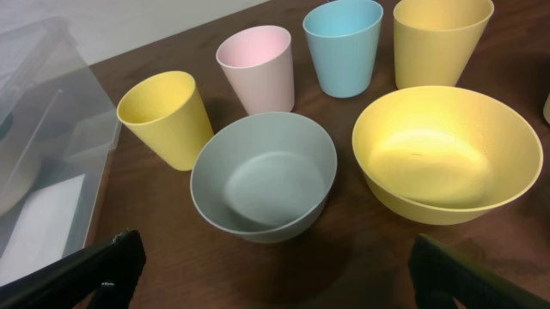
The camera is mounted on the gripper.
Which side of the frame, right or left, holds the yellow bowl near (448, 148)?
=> right
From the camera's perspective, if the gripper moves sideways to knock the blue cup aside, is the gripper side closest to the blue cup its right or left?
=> right
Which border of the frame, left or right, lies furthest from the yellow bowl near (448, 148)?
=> left
